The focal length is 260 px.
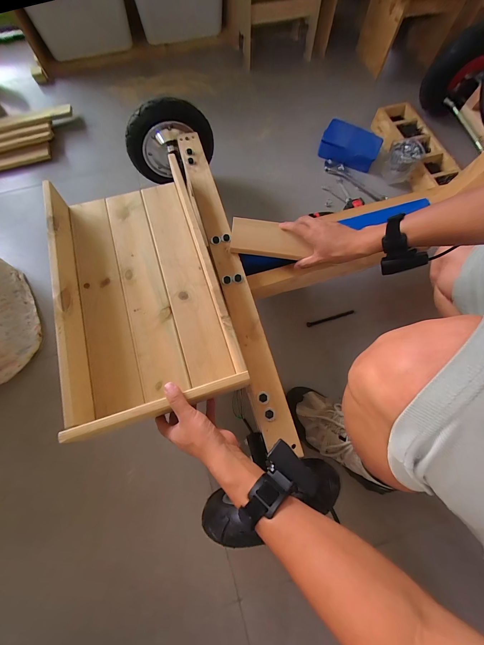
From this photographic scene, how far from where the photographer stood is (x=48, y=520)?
586mm

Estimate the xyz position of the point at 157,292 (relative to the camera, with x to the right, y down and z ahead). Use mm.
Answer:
(-173, -61, 539)

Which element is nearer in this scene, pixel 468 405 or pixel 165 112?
pixel 468 405

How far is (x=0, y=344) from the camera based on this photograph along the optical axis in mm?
624

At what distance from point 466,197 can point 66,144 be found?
1.199 metres

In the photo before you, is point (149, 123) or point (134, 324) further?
point (149, 123)

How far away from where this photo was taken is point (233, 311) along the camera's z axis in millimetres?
505

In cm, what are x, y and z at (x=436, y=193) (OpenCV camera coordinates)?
(48.0, -31.8, 65.3)

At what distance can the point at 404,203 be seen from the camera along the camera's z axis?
63.6 cm

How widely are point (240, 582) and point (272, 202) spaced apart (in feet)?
3.267

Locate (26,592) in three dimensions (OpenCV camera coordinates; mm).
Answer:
(-440, 551, 540)

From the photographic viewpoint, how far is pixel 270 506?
0.299 meters

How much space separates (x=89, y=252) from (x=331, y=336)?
61.6cm

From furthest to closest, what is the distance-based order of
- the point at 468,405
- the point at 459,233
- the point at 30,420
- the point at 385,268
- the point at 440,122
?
the point at 440,122 > the point at 30,420 > the point at 385,268 > the point at 459,233 > the point at 468,405

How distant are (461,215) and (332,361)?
0.420 metres

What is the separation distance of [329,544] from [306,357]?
17.87 inches

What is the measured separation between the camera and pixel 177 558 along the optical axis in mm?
553

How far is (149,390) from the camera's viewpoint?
467 millimetres

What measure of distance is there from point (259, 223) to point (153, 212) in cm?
24.5

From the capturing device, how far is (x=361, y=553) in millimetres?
269

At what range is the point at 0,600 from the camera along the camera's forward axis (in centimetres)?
53.2

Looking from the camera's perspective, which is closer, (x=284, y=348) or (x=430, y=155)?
(x=284, y=348)

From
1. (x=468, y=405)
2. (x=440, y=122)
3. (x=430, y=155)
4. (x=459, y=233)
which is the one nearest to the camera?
(x=468, y=405)
